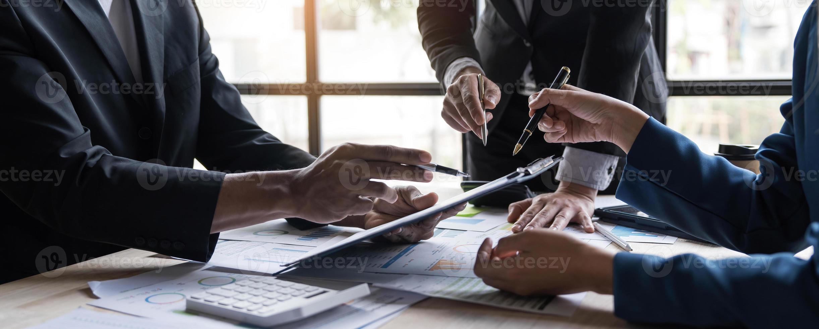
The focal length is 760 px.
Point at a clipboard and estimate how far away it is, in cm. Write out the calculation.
Position in the image: (433, 210)
Edge pixels: (278, 272), (561, 158)
Size in pixels = sqrt((561 - 278)^2 + (272 - 158)^2) = 305 px
Real size: about 31.7 cm
Distance = focal length * real size / size in pixels = 760 * 31.7 / 305 = 79.0 cm
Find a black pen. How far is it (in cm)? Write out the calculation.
Position in the image: (541, 110)
Edge pixels: (513, 154), (568, 67)
Size in pixels = sqrt((568 - 513)^2 + (154 - 67)^2) = 103 px
Real size: about 13.3 cm
Distance = focal length * real size / size in pixels = 760 * 13.3 / 103 = 98.1 cm
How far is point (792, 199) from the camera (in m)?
0.809
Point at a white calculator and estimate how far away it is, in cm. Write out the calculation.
Position in the image: (274, 298)
Edge pixels: (186, 305), (368, 292)
Size in pixels = sqrt((368 - 186)^2 + (305 - 292)^2) = 182 px
Real size: about 16.4 cm
Distance = focal length * real size / size in pixels = 760 * 16.4 / 182 = 68.5 cm
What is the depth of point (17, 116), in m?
0.820
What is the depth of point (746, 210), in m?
0.835
